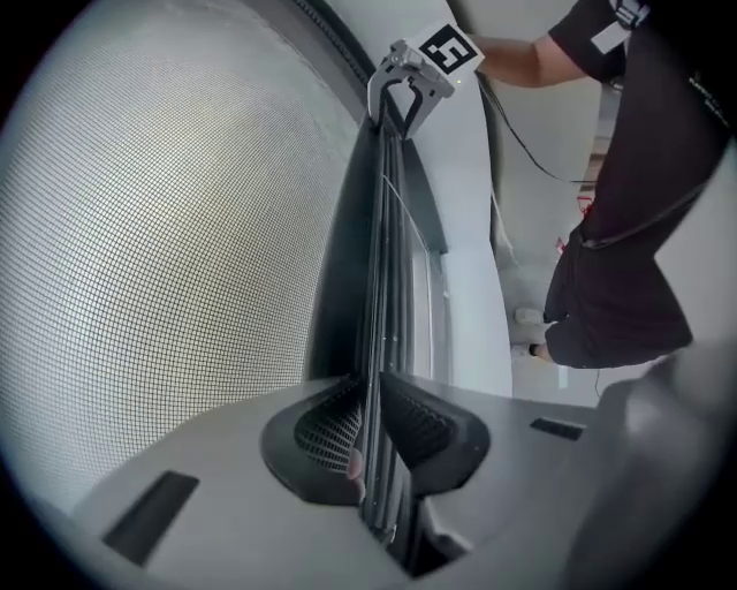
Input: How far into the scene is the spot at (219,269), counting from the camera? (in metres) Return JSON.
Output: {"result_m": 0.109}
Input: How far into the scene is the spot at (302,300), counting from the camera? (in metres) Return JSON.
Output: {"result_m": 0.178}
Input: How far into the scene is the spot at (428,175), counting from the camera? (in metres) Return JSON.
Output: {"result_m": 0.558}
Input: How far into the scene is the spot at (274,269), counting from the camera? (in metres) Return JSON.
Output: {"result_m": 0.153}
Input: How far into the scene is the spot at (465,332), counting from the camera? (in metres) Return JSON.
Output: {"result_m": 0.748}
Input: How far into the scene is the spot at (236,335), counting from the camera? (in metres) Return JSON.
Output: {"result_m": 0.115}
